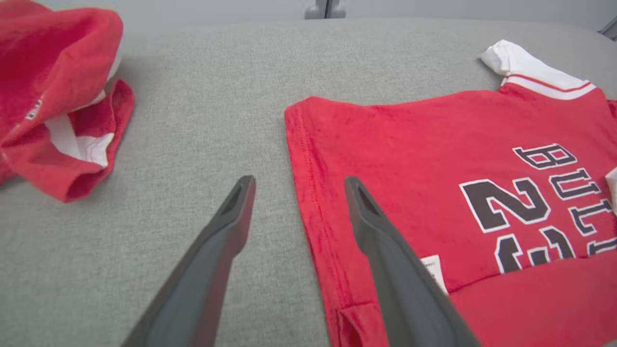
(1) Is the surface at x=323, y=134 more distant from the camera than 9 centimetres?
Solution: Yes
